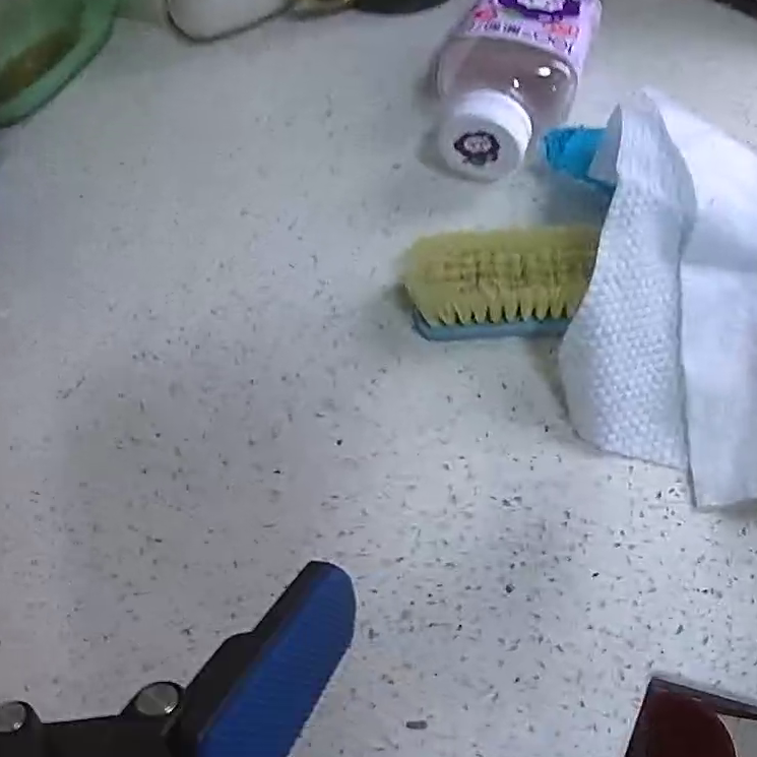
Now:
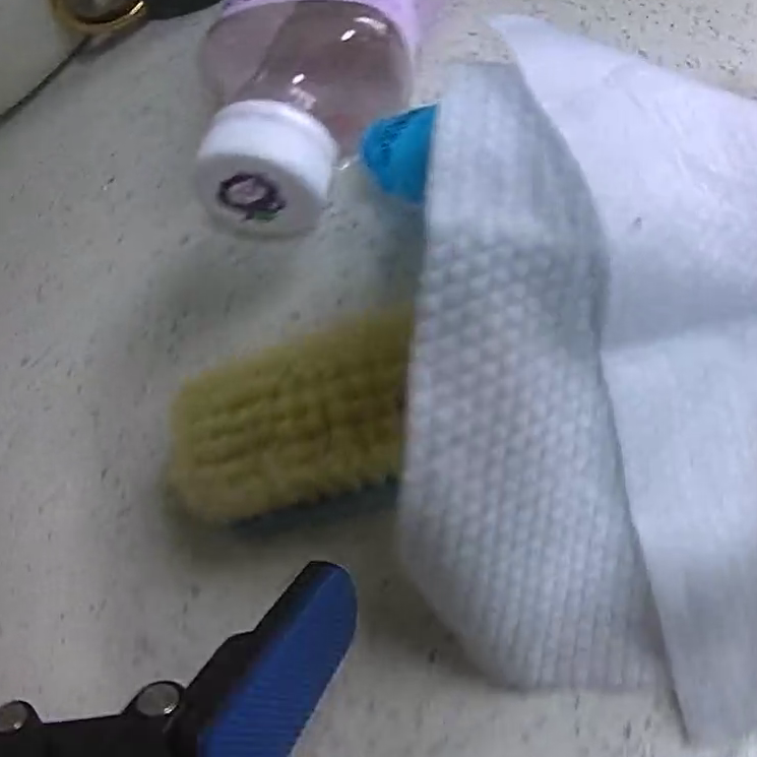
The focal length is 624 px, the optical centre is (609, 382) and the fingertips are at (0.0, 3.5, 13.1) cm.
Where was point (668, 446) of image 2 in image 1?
[705, 324]
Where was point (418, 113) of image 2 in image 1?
[579, 129]
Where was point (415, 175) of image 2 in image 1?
[580, 161]
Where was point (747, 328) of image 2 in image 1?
[751, 276]
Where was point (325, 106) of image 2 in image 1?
[526, 110]
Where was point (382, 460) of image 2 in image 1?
[558, 295]
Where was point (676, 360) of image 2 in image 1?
[715, 281]
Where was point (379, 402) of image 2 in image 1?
[557, 267]
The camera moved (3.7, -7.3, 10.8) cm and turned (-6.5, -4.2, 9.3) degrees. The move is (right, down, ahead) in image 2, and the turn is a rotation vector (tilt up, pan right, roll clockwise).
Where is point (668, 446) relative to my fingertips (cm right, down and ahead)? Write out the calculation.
Same point in image 1: (705, 324)
Lens distortion: small
Without the rotation = (705, 324) rotated by (6.5, 4.2, -9.3) degrees = (738, 231)
Shift in y = 231 - 446 = -215 px
Pixels from centre = 231 - 382 = -151 px
Depth = (focal length * move down - pixels from centre * move ahead) / shift = (624 * (-7.3) - (-151) * 10.8) / (-215) = (-4555.2 - (-1630.8)) / (-215) = -2924.4 / (-215) = 13.6 cm
Right of the camera = (x - centre x) * depth / focal length = (668 - 609) * 13.6 / 624 = 1.3 cm
Down from the camera = (y - centre y) * depth / focal length = (446 - 382) * 13.6 / 624 = 1.4 cm
From the fingertips = (right, down, depth) - fingertips = (1.3, 1.4, 13.6) - (0.0, 3.5, 13.1) = (1.3, -2.1, 0.5) cm
Between the fingers? no
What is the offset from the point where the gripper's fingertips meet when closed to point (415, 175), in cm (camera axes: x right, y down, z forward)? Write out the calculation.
Same point in image 1: (580, 161)
Lens distortion: significant, but it mostly cancels in the depth
Without the rotation = (580, 161) rotated by (6.5, 4.2, -9.3) degrees = (582, 83)
Shift in x = 582 - 415 = 167 px
Pixels from centre = 582 - 609 = -27 px
Depth = (focal length * move right - pixels from centre * move ahead) / shift = (624 * 3.7 - (-27) * 10.8) / 167 = (2308.8 - (-291.6)) / 167 = 2600.4 / 167 = 15.6 cm
Right of the camera: about -5.3 cm
Down from the camera: about -5.6 cm
From the fingertips = (right, down, depth) - fingertips = (-5.3, -5.6, 15.6) - (0.0, 3.5, 13.1) = (-5.3, -9.1, 2.5) cm
Between the fingers? no
